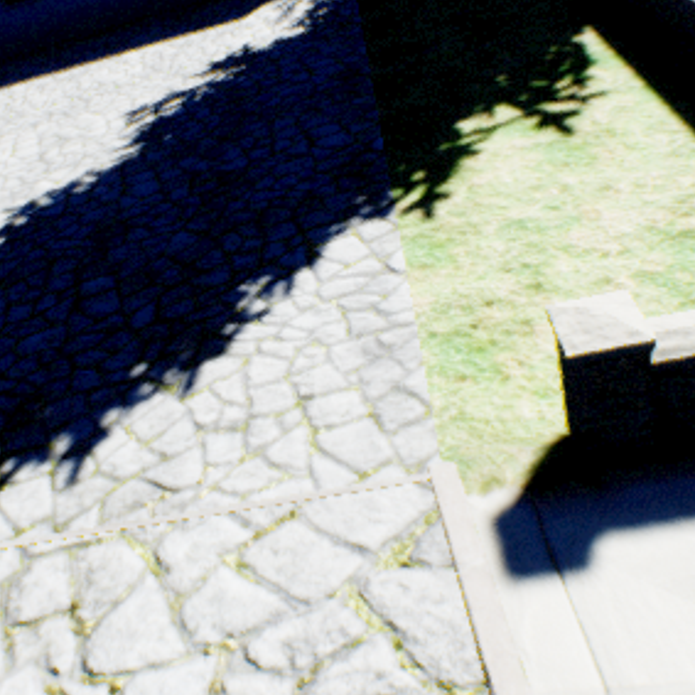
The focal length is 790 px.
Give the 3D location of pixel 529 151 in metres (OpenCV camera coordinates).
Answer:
(1.81, -2.02, 8.05)

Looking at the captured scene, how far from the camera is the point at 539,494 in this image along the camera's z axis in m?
4.77

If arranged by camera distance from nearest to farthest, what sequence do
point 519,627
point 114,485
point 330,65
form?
1. point 519,627
2. point 114,485
3. point 330,65

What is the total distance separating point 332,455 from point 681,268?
299 cm

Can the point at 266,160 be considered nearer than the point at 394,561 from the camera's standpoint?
No

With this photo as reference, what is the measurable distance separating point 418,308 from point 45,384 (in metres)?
3.37

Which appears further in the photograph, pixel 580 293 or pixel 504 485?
pixel 580 293

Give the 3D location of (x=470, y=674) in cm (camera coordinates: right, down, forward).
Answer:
(57, 157, 411)

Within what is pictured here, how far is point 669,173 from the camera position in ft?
23.5

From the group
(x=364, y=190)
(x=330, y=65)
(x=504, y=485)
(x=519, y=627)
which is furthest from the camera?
(x=330, y=65)

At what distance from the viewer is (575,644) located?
4.06m

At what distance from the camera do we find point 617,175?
7.32 metres

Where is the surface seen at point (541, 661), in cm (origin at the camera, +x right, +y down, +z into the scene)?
(90, 147, 403)

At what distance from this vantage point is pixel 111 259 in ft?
27.6

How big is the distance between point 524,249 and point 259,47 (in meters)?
8.20

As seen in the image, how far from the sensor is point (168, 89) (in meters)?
12.5

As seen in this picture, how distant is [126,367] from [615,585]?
4269 mm

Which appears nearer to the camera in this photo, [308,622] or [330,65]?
[308,622]

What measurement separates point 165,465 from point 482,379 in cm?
236

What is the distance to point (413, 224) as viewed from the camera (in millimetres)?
7493

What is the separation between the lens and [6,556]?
213 inches

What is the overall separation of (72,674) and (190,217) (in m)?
5.36

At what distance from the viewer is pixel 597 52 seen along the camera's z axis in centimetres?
948
